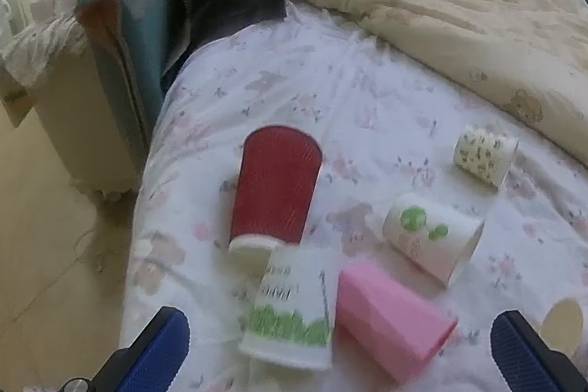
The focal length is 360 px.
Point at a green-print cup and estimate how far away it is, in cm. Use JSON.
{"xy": [289, 323], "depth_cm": 22.6}
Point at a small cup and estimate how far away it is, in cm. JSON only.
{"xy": [431, 233], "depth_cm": 30.4}
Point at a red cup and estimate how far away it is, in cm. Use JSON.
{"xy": [280, 165], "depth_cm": 32.6}
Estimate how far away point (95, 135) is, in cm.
67.6
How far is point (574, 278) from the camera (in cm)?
34.6
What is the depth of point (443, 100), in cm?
53.4
